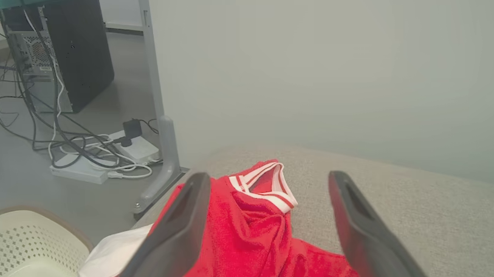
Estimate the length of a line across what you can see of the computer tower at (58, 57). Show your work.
True size: about 44.8 cm
Edge pixels: (48, 2), (69, 112)
Apparent size = sqrt((69 - 48)^2 + (112 - 2)^2) = 112 px
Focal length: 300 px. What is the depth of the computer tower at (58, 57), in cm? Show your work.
Distance = focal length * true size / apparent size = 300 * 44.8 / 112 = 120.0 cm
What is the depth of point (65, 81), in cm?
120.8
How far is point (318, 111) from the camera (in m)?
0.691
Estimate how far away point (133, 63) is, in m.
2.044
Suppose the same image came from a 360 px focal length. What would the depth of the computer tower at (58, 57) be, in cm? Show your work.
Distance = focal length * true size / apparent size = 360 * 44.8 / 112 = 144.0 cm
